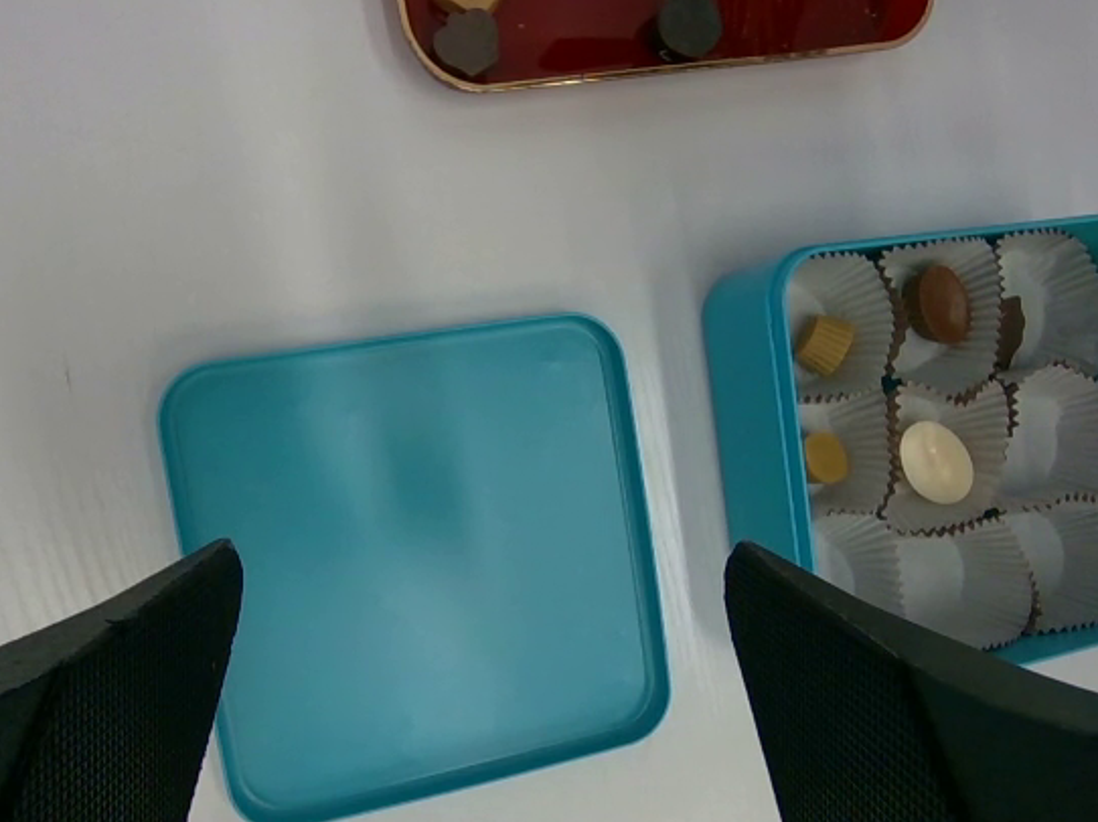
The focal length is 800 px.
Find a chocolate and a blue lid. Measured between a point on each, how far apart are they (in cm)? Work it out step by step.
Chocolate: at (936, 300), depth ≈ 35.6 cm
Blue lid: at (428, 503), depth ≈ 32.5 cm
Offset in the image plane ≈ 24.3 cm
Depth offset = 35.6 - 32.5 = 3.1 cm
Total distance = √(offset in the image plane² + depth offset²) = √(24.3² + 3.1²) = 24.5 cm
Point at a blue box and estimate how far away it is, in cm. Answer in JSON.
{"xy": [748, 339], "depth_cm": 31.8}
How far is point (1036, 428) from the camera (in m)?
0.366
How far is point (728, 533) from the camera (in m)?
0.358
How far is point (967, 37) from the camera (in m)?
0.375
